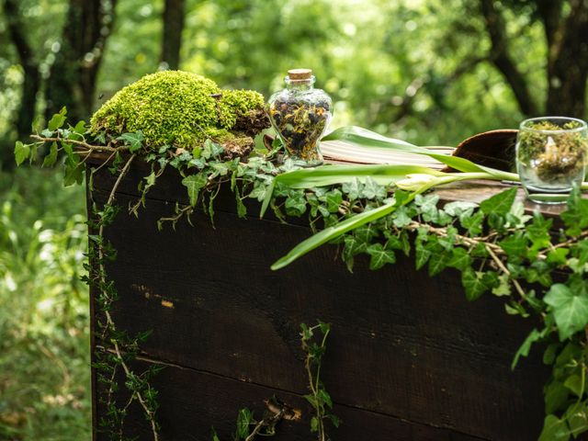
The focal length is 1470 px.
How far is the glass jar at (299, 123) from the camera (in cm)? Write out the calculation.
Edge pixels: (299, 68), (299, 164)
Physical span ≈ 10.7 cm
Span in pixels = 164 - 68 = 96 px
Depth = focal length * physical span / span in pixels = 1470 * 10.7 / 96 = 163.8 cm
